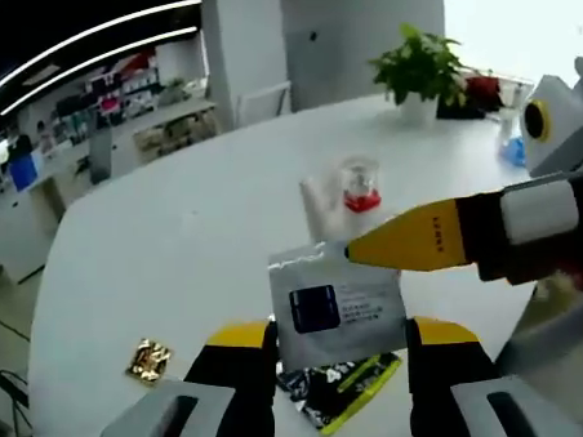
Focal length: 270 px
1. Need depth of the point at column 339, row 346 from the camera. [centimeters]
Roughly 11 cm from the viewpoint.
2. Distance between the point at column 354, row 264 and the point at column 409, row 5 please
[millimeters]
Straight line: 2664 mm.
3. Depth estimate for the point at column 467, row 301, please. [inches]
The camera is 11 in from the point at column 467, row 301.
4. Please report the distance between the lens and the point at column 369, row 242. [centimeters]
Somewhere near 12 cm.
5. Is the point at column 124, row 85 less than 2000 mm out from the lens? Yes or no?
No.
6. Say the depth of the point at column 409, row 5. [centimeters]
Depth: 171 cm.
